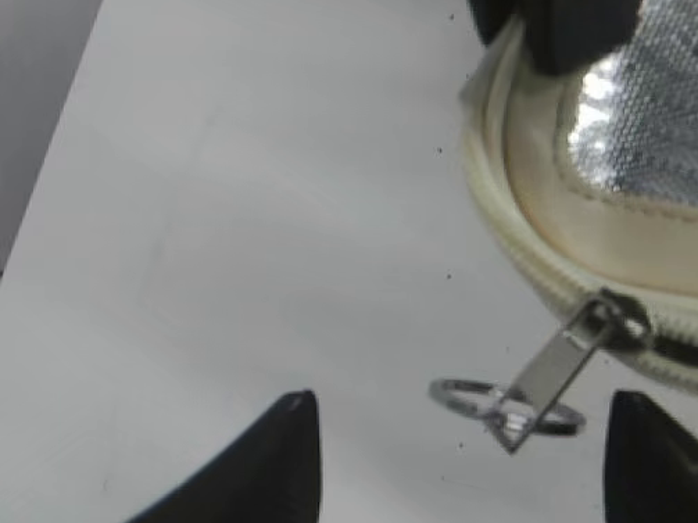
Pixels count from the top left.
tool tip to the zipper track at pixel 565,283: 38 mm
